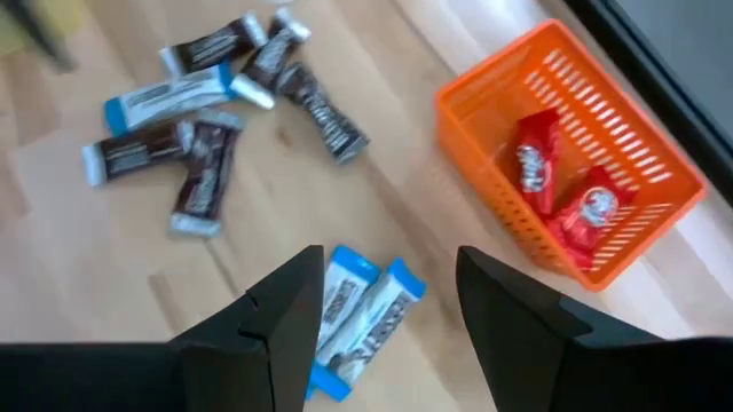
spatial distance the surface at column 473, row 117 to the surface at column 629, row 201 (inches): 5.1
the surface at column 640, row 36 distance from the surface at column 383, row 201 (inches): 10.3
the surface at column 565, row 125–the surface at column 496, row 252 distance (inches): 4.6
